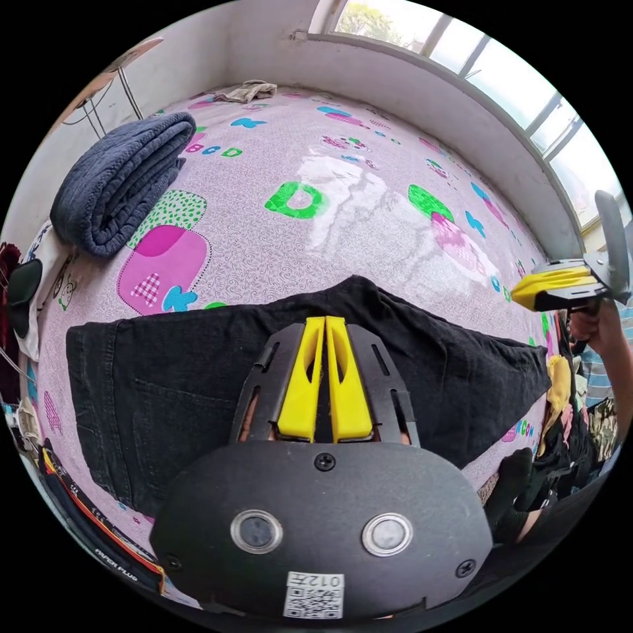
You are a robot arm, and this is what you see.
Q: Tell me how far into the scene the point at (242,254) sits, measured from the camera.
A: About 201 mm.
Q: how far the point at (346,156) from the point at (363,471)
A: I get 484 mm.
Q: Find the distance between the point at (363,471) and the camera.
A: It's roughly 43 mm from the lens.
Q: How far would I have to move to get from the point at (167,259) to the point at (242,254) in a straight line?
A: About 104 mm apart.
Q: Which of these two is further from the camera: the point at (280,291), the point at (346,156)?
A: The point at (346,156) is further away.
